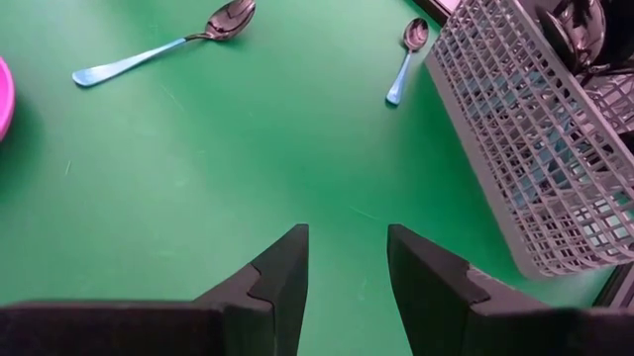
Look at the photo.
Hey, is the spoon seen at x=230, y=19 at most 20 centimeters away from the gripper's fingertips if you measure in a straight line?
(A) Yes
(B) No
B
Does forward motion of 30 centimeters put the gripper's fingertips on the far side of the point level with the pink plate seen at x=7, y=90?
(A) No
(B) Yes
B
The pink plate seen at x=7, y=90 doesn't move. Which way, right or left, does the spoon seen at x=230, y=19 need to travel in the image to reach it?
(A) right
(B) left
B
